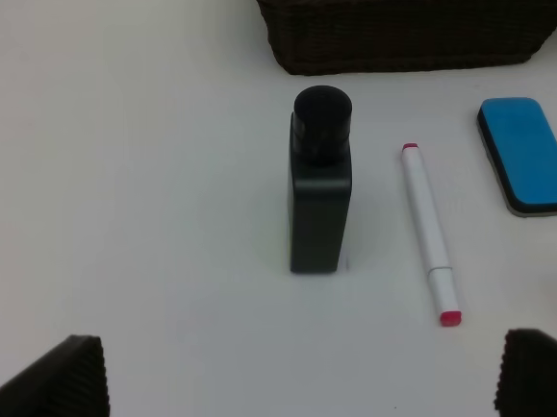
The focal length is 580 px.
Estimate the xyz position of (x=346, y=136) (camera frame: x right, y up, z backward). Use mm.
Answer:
(38, 40, -325)

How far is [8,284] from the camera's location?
40.4cm

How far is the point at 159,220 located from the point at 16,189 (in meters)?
0.113

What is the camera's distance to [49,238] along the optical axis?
1.399 ft

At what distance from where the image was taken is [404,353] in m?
0.381

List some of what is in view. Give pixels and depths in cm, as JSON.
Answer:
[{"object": "marker", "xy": [429, 231], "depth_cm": 42.0}, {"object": "pump bottle", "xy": [319, 191], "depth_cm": 33.2}, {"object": "eraser", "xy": [527, 153], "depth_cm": 45.9}]

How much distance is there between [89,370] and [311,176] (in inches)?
9.22

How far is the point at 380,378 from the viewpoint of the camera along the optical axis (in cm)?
37.1

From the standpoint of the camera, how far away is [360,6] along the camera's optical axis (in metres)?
0.455

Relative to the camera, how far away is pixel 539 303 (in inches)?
15.90

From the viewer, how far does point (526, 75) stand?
53.6 centimetres

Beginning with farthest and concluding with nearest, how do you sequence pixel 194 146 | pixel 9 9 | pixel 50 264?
pixel 9 9 → pixel 194 146 → pixel 50 264

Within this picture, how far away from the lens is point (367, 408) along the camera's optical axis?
36.0 cm

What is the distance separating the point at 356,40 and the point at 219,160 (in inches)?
6.07

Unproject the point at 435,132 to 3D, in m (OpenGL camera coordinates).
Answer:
(0.133, 0.065, -0.495)

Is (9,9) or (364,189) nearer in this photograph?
(364,189)

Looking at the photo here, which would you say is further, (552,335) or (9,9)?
(9,9)

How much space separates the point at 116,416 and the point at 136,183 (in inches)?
13.93
